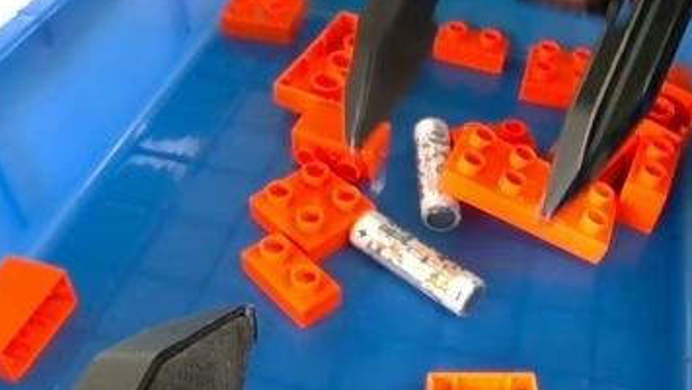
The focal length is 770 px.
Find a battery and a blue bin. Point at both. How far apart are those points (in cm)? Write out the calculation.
Battery: at (412, 260), depth: about 23.6 cm
Blue bin: at (104, 139), depth: about 25.7 cm
Offset in the image plane: about 11.3 cm
Depth offset = 25.7 - 23.6 = 2.1 cm
Distance = sqrt(offset in the image plane^2 + depth offset^2) = sqrt(11.3^2 + 2.1^2) = 11.5 cm
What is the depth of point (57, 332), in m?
0.216
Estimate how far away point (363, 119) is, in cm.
23.4
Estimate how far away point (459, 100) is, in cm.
30.4
